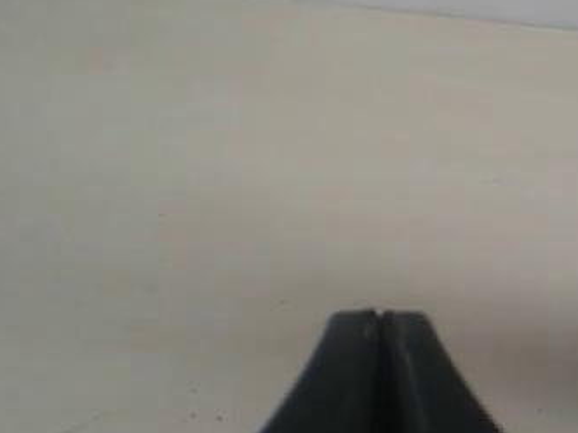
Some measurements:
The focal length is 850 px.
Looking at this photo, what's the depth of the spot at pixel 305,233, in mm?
Looks like 439 millimetres.
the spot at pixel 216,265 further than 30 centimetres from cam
yes
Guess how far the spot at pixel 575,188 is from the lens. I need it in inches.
Roughly 19.0 inches from the viewpoint.
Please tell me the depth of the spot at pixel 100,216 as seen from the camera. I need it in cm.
44.4 centimetres, roughly.
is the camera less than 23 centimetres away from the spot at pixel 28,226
no
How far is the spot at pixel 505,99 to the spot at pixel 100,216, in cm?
Just about 27.9 centimetres.
